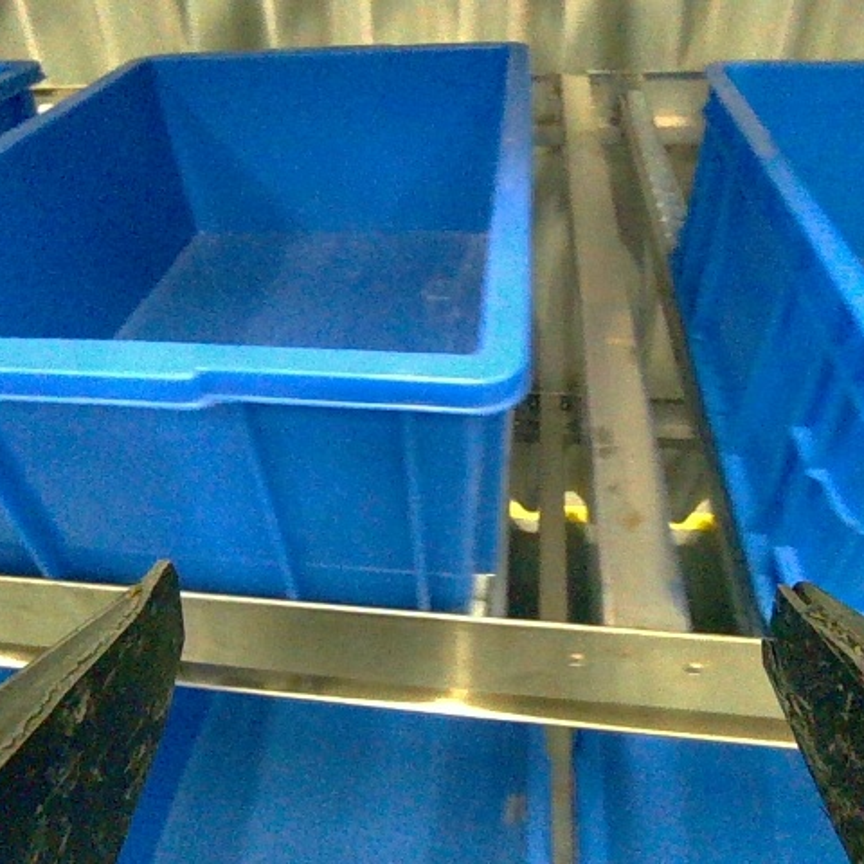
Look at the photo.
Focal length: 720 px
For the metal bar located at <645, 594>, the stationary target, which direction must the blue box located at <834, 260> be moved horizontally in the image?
left
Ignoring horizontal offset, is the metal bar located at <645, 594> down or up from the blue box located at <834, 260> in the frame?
down
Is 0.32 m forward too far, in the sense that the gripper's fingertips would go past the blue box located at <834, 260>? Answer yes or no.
yes
